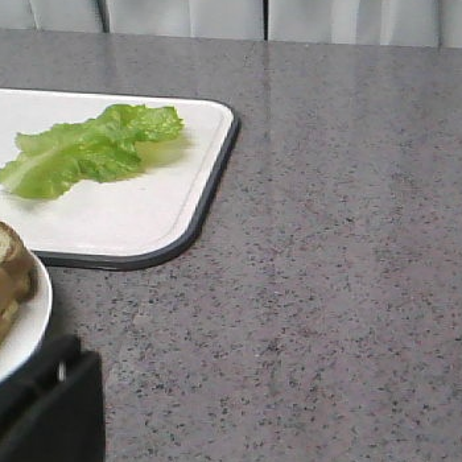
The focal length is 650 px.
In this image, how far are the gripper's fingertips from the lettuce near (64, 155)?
42.0 cm in a straight line.

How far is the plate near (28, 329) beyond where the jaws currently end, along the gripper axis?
Something like 21.2 cm.

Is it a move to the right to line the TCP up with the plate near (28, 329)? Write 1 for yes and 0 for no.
0

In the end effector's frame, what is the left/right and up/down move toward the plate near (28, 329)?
Move 14.3 cm left and 12.2 cm down.

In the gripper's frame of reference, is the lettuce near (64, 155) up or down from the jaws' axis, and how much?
Move the gripper 7.2 cm down.

